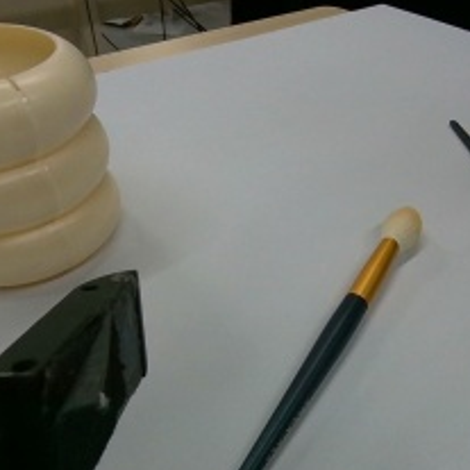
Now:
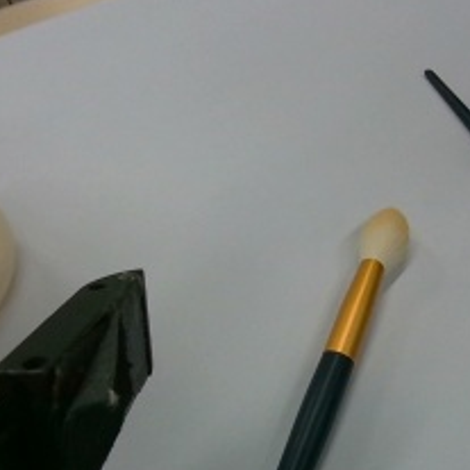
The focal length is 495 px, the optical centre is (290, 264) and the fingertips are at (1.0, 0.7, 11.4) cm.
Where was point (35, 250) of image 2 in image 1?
[132, 214]
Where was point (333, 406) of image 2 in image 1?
[344, 336]
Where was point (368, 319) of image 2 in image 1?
[383, 279]
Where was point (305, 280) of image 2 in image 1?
[336, 253]
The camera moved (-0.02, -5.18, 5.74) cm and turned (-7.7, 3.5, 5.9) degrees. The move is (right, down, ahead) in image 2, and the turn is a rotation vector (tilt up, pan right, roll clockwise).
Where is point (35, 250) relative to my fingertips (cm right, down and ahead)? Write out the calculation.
Match in image 1: (132, 214)
Lens distortion: small
Corrected for the turn = (132, 214) rotated by (7.7, -3.5, -5.9) degrees = (86, 163)
Shift in y = 163 - 250 = -87 px
Pixels from centre = 163 - 264 = -101 px
Depth = (focal length * move down - pixels from centre * move ahead) / shift = (495 * (-5.18) - (-101) * 5.74) / (-87) = (-2564.1 - (-579.74)) / (-87) = -1984.36 / (-87) = 22.8 cm
Right of the camera ≈ -11.9 cm
Down from the camera ≈ -0.6 cm
From the fingertips = (right, down, depth) - fingertips = (-11.9, -0.6, 22.8) - (1.0, 0.7, 11.4) = (-12.9, -1.3, 11.4) cm
Between the fingers? no
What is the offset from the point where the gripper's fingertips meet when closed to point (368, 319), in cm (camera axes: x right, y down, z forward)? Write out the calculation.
Match in image 1: (383, 279)
Lens distortion: small
Corrected for the turn = (383, 279) rotated by (7.7, -3.5, -5.9) degrees = (350, 204)
Shift in y = 204 - 319 = -115 px
Pixels from centre = 204 - 264 = -60 px
Depth = (focal length * move down - pixels from centre * move ahead) / shift = (495 * (-5.18) - (-60) * 5.74) / (-115) = (-2564.1 - (-344.4)) / (-115) = -2219.7 / (-115) = 19.3 cm
Right of the camera = (x - centre x) * depth / focal length = (368 - 290) * 19.3 / 495 = 3.0 cm
Down from the camera = (y - centre y) * depth / focal length = (319 - 264) * 19.3 / 495 = 2.1 cm
From the fingertips = (right, down, depth) - fingertips = (3.0, 2.1, 19.3) - (1.0, 0.7, 11.4) = (2.0, 1.4, 7.9) cm
Between the fingers? no
